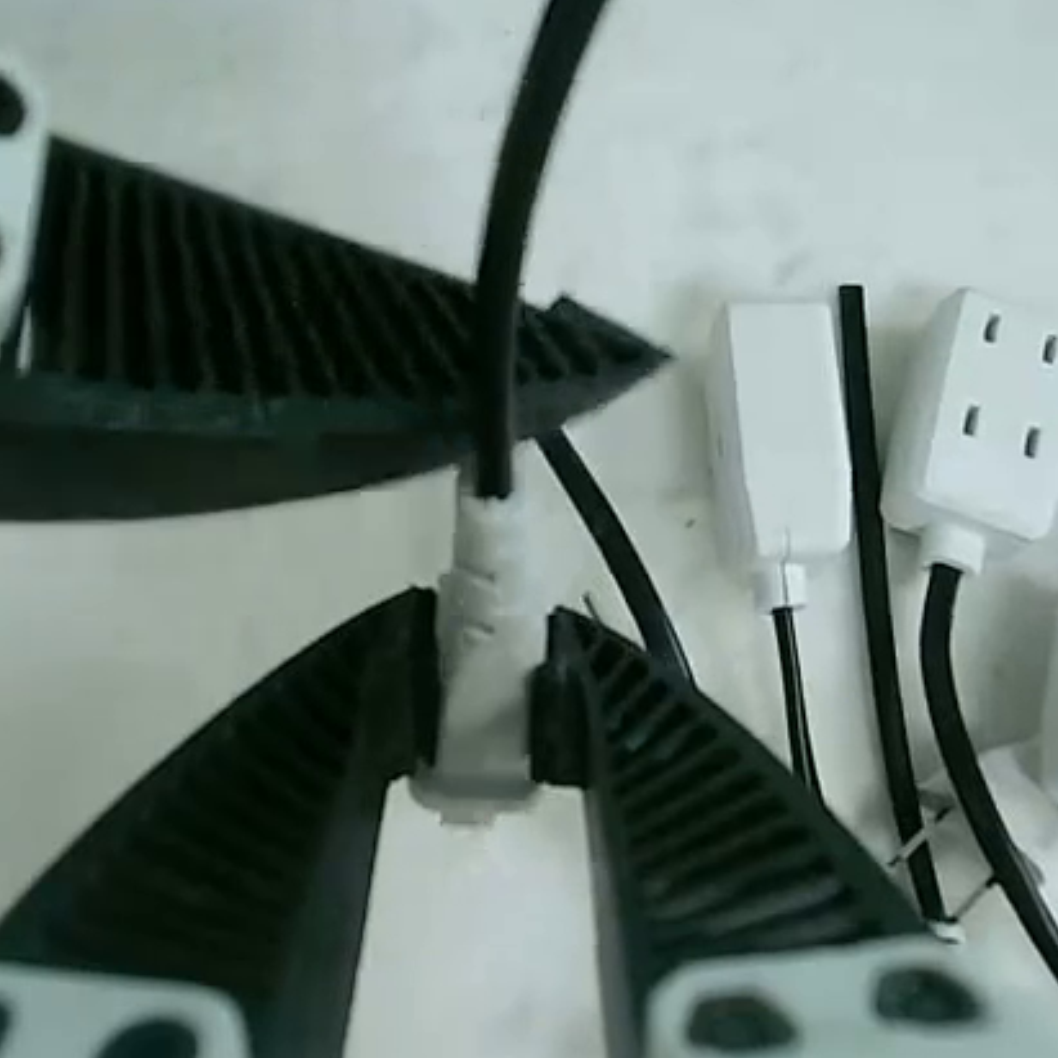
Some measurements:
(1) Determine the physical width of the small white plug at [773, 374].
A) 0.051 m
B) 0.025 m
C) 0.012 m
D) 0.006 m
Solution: B
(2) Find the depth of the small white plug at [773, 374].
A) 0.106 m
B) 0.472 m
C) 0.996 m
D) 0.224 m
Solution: D
